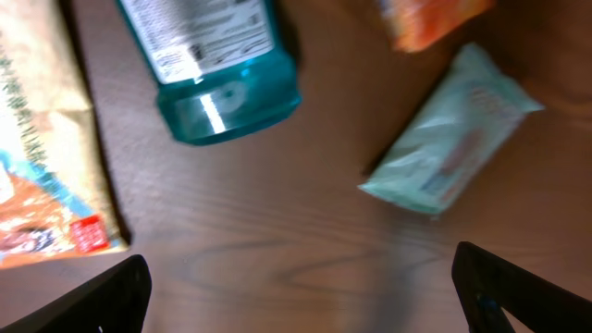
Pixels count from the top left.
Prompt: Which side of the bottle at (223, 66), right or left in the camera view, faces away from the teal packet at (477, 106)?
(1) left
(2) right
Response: 1

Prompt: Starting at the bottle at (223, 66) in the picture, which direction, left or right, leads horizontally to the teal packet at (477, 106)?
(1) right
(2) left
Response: 1

